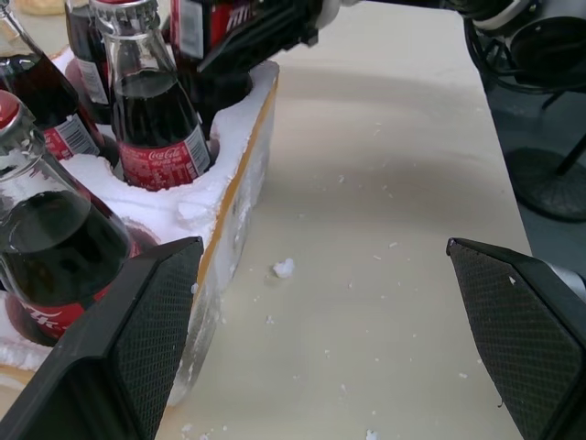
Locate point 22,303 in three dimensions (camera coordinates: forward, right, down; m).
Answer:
(0.136, -0.103, 0.032)

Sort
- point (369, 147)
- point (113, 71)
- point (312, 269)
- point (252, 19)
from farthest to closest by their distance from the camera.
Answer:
point (369, 147)
point (312, 269)
point (252, 19)
point (113, 71)

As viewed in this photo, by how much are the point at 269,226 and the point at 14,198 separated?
0.658ft

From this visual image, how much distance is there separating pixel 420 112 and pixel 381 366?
0.299 m

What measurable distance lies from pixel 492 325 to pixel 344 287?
18.7 centimetres

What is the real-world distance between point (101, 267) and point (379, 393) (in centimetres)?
17.7

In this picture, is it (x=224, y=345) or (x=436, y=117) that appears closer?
(x=224, y=345)

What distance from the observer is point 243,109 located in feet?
0.791

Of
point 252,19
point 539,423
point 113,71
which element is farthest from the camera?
point 252,19

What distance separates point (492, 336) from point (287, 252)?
0.208 meters

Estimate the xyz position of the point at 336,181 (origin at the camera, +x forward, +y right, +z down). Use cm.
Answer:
(33.5, 3.9, -3.6)

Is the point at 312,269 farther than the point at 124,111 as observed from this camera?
Yes

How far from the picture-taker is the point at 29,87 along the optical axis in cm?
18.8

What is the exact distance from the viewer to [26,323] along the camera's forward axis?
0.473 feet

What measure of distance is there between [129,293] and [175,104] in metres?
0.146

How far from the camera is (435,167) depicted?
0.357 m

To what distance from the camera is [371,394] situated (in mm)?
222

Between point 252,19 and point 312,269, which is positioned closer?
point 252,19

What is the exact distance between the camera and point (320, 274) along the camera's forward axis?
0.273 m

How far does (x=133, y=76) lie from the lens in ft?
0.566

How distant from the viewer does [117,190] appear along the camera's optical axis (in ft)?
0.641

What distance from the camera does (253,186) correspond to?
0.278m

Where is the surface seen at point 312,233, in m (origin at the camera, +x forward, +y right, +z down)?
(0.297, 0.015, 0.010)
